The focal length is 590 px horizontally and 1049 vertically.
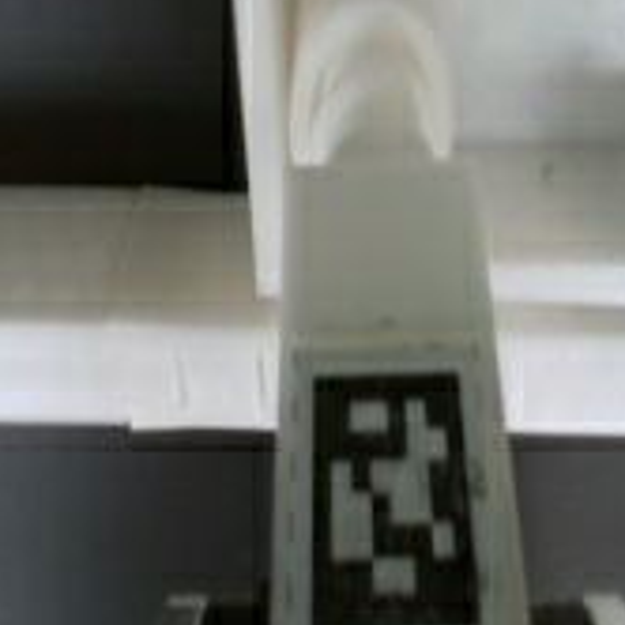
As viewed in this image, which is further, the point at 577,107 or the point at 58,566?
the point at 58,566

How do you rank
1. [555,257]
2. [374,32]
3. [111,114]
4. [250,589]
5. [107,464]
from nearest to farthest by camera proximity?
[374,32] → [555,257] → [111,114] → [107,464] → [250,589]

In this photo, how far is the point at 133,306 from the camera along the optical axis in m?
0.147

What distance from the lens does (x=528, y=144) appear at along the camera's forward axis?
0.153 m

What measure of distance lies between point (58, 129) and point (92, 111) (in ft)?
0.033

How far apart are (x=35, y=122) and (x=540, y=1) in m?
0.127

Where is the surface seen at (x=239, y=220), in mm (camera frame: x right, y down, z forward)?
(-19, -14, 158)

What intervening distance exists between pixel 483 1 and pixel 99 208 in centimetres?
10.3

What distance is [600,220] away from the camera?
5.49 inches

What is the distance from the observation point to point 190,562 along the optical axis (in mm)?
234

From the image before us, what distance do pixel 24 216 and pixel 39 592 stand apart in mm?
120

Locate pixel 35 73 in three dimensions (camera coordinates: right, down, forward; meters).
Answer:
(-0.068, -0.033, 0.153)

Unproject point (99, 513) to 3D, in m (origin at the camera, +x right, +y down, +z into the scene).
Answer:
(-0.078, 0.042, 0.224)

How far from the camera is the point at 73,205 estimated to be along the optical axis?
0.535 feet

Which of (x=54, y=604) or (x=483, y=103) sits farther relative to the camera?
(x=54, y=604)

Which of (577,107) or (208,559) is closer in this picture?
(577,107)

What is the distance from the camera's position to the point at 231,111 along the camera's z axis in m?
0.154

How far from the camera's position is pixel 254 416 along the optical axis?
0.153 m

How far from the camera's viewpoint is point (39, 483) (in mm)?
219

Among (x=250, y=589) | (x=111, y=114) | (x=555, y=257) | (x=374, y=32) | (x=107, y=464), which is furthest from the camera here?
(x=250, y=589)

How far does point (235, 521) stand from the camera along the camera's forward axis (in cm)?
22.2

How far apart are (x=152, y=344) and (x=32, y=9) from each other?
0.053 meters

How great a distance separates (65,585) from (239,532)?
74mm
